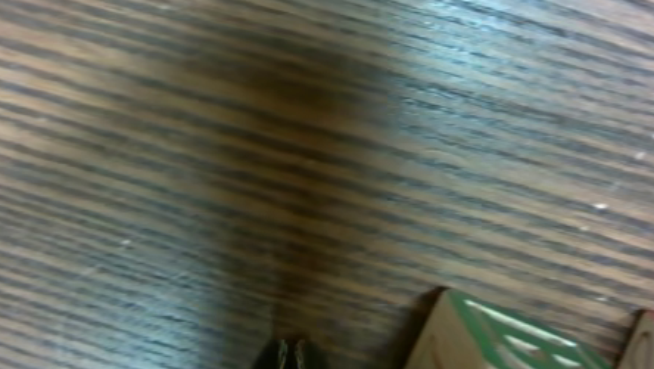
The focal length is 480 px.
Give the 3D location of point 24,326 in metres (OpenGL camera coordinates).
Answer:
(-0.064, -0.030, -0.095)

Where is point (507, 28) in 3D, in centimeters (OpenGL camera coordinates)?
(3.1, 2.7, -8.5)

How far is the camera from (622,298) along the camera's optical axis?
0.095 metres

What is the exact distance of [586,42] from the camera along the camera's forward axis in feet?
0.282

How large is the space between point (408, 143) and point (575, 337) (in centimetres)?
5.1

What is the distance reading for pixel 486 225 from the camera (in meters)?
0.092

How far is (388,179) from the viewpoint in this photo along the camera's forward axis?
9.0cm

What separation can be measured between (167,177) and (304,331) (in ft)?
0.134

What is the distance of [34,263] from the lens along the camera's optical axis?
0.303ft

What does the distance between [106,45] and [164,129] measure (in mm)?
18

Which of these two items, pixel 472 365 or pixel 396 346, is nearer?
pixel 472 365

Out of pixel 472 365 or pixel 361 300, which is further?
pixel 361 300

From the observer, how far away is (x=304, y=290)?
0.309ft

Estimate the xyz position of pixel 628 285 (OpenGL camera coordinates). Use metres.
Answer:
(0.057, -0.019, -0.094)

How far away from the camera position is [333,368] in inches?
3.83

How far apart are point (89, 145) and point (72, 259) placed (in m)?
0.024

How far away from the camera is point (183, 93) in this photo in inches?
3.41

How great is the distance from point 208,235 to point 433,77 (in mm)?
51

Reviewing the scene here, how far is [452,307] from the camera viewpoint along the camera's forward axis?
8.7 centimetres

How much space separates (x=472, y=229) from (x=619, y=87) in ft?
0.115
